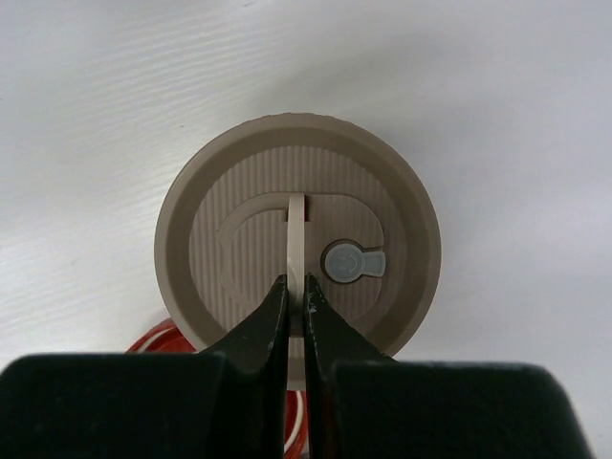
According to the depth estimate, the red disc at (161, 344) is 21.5 cm from the camera.
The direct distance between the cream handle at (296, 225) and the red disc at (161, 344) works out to 13.2 cm.
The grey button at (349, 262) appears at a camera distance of 14.6 cm.
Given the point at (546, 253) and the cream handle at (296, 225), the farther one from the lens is the point at (546, 253).
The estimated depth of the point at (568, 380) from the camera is 21.9 cm.
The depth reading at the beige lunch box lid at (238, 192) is 14.9 cm.
